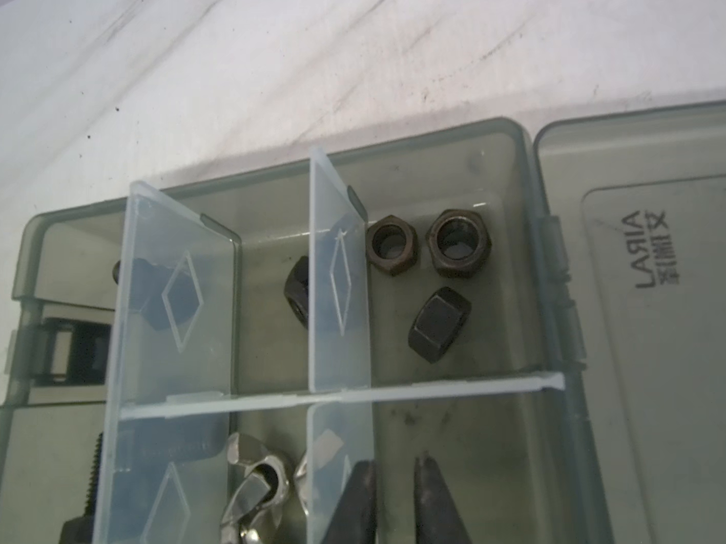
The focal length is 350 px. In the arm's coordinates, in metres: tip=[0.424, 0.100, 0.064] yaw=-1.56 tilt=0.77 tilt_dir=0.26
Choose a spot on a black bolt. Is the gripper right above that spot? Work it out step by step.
Black bolt: pixel (79, 534)
Where the gripper would land: (414, 448)
Gap right in the picture: about -0.126 m
Gap up in the picture: about -0.028 m
Picture right, in the arm's axes = (cos(yaw), sin(yaw)) = (cos(-1.56), sin(-1.56)) = (0.011, -1.000)
Picture up, in the arm's axes = (-sin(yaw), cos(yaw)) = (1.000, 0.011)
Move = gap right * picture right + gap up * picture up = -0.126 * (0.011, -1.000) + (-0.028) * (1.000, 0.011) = (-0.029, 0.126) m
New position = tip + move = (0.424, 0.100) + (-0.029, 0.126) = (0.395, 0.226) m
Distance to move = sqrt((-0.029)^2 + 0.126^2) = 0.129 m
Lined up (within 0.02 m)? 0.129 >= 0.02, so no
